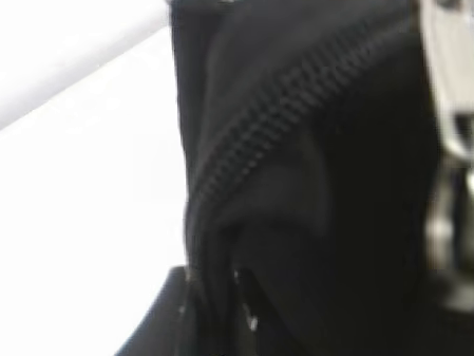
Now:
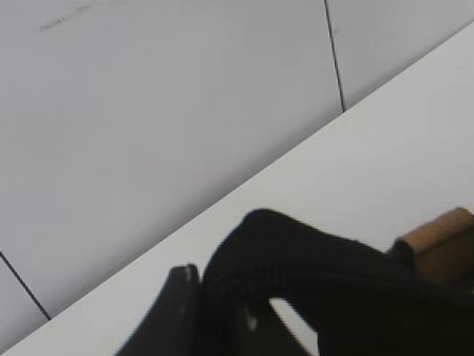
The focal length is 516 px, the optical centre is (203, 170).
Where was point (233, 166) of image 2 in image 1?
[110, 38]
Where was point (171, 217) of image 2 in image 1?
[34, 94]
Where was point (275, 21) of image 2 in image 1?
out of view
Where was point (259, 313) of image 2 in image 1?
on the gripper
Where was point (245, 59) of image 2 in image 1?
out of view
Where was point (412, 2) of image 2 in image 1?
out of view
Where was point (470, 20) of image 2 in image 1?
out of view
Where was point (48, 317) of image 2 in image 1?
out of view
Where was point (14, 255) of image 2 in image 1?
out of view
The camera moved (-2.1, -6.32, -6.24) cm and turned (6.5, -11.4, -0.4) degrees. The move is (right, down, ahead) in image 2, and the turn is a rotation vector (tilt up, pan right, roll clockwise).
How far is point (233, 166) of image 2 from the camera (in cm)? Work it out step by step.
Match in image 1: (110, 38)
Lens distortion: small
Corrected for the turn = (110, 38) rotated by (-6.5, 11.4, 0.4) degrees = (215, 100)
Shift in y = 100 - 166 = -66 px
Pixels from centre = 100 - 170 = -70 px
Depth = (focal length * move down - pixels from centre * move ahead) / shift = (516 * (-6.32) - (-70) * (-6.24)) / (-66) = (-3261.12 - 436.8) / (-66) = -3697.92 / (-66) = 56.0 cm
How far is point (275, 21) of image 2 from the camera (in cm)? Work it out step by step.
Match in image 1: out of view, so can't triangulate
Estimated depth: about 52.7 cm
